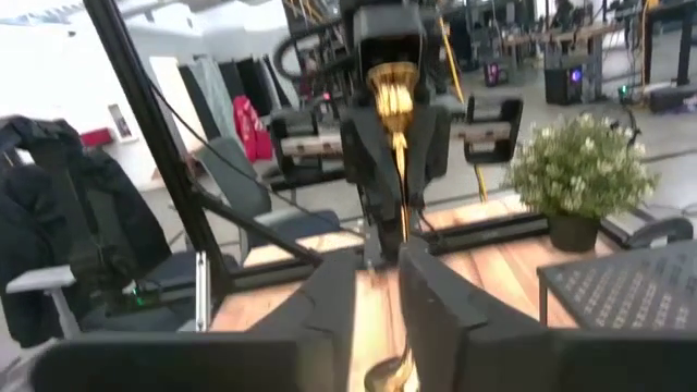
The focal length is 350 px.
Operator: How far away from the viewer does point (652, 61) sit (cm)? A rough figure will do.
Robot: 397 centimetres.
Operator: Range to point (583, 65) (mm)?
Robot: 4245 millimetres.
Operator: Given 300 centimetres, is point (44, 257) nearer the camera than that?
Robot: Yes.
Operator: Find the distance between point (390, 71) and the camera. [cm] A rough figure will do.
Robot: 25 centimetres.
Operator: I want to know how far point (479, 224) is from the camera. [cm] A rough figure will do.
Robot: 71 centimetres.
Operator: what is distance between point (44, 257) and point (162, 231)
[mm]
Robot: 507 millimetres.
